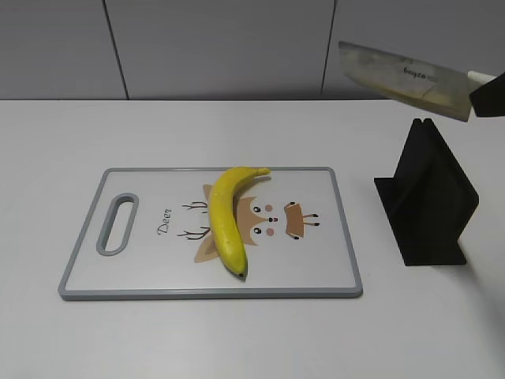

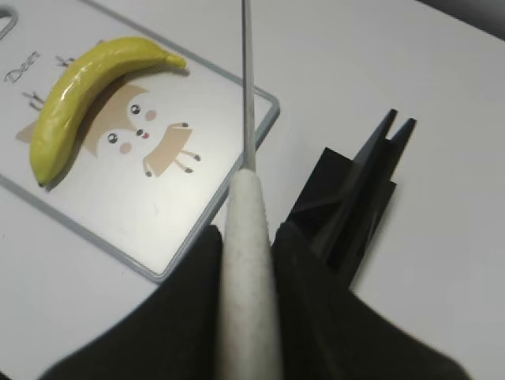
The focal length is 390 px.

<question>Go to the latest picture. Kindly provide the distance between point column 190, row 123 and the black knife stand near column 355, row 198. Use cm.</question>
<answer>approx. 20.0 centimetres</answer>
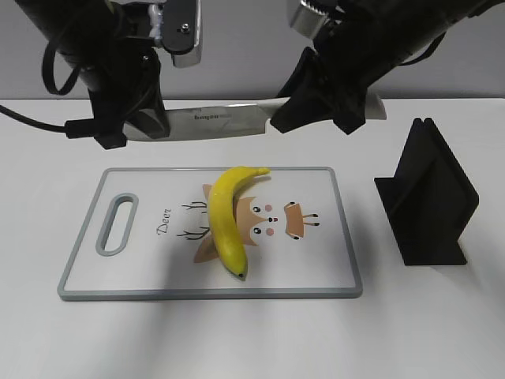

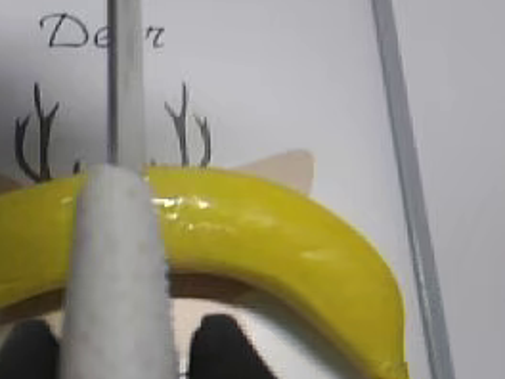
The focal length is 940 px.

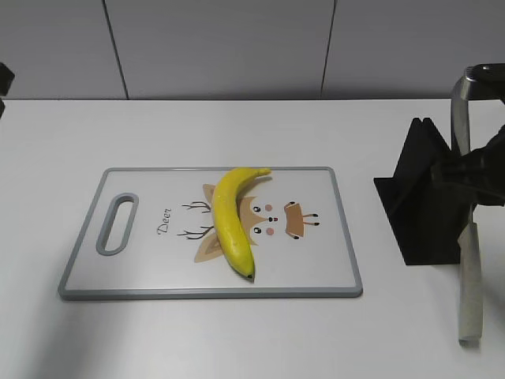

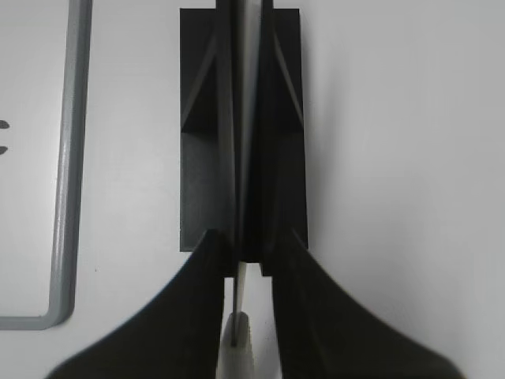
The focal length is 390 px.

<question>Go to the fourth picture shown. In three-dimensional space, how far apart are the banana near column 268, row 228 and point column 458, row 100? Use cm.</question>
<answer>approx. 10.7 centimetres</answer>
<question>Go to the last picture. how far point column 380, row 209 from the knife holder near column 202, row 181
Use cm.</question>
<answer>approx. 11.4 centimetres</answer>
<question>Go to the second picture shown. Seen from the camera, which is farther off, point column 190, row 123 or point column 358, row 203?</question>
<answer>point column 190, row 123</answer>
